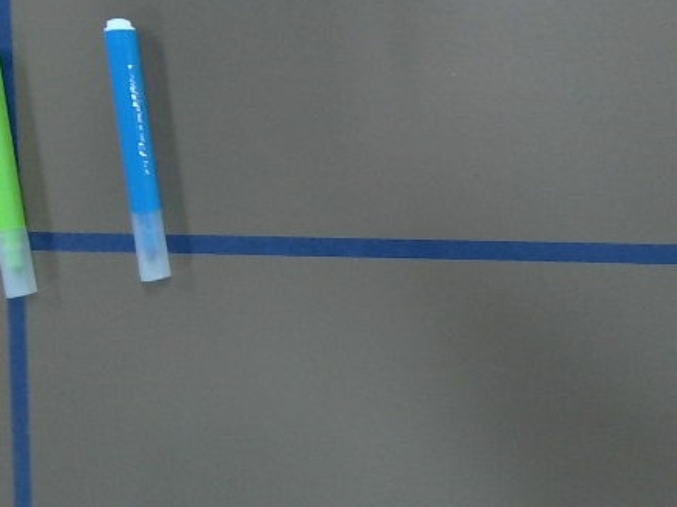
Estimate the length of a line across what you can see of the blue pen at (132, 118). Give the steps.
Actual size ≈ 13.3 cm
Edges: (118, 19), (155, 278)
Size in the image = √((155 − 118)² + (278 − 19)²) = 262 px
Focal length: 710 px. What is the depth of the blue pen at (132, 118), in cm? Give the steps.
Depth = focal length × actual size ÷ size in the image = 710 × 13.3 ÷ 262 = 36.0 cm
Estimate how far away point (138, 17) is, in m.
0.371
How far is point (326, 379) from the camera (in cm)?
37.4
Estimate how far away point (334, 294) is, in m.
0.371
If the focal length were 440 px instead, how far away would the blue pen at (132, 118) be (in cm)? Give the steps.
Depth = focal length × actual size ÷ size in the image = 440 × 13.3 ÷ 262 = 22.3 cm
